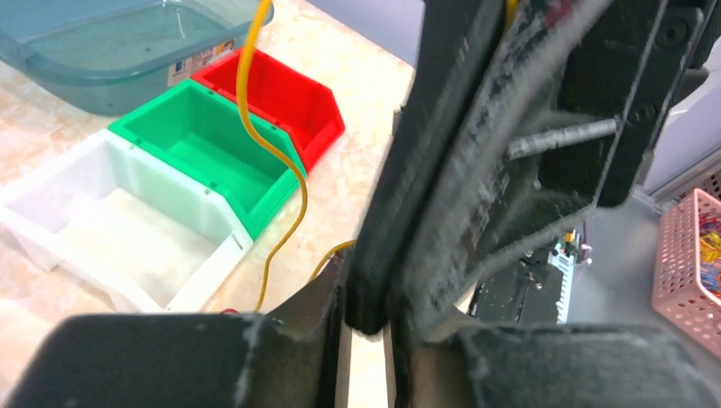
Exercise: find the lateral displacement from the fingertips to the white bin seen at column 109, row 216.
0.277 meters left
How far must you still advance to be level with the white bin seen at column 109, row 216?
0.160 meters
